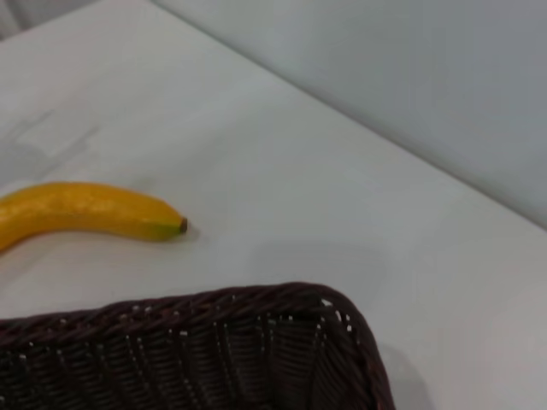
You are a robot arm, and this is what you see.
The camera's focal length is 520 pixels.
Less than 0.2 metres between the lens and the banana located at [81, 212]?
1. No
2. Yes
1
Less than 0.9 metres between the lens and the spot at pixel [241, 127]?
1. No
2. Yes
2
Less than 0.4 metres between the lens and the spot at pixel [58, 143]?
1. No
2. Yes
1
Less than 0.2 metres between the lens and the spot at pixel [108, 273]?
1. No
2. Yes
1
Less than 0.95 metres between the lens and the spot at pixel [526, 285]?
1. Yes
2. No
1
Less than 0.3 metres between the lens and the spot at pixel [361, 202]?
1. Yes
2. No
2
